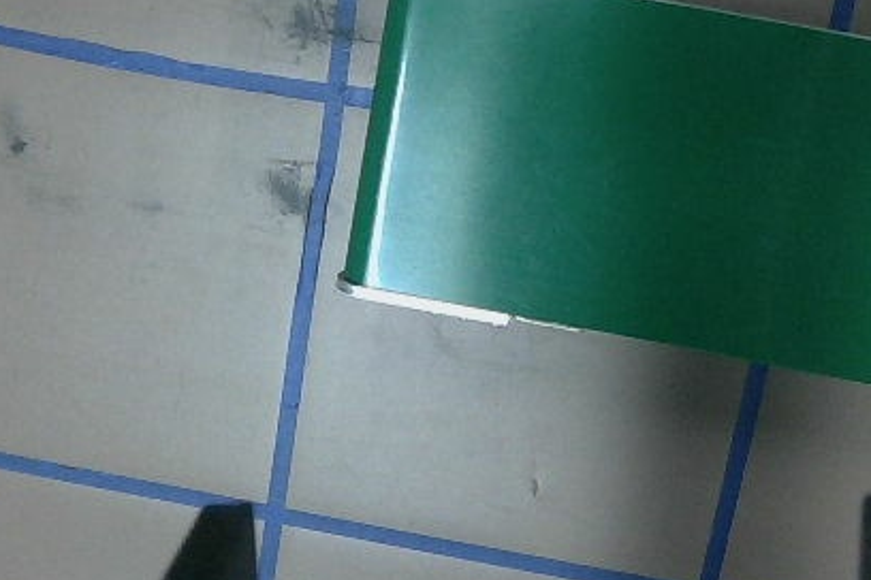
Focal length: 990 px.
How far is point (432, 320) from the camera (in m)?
0.520
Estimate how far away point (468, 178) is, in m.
0.434
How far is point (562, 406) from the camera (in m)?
0.523
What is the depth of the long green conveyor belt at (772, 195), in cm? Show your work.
Real span: about 14.4 cm
Edges: (744, 357), (802, 29)
Span in pixels = sqrt((802 - 744)^2 + (357 - 29)^2) = 333 px
Depth = focal length * real span / span in pixels = 990 * 14.4 / 333 = 42.8 cm
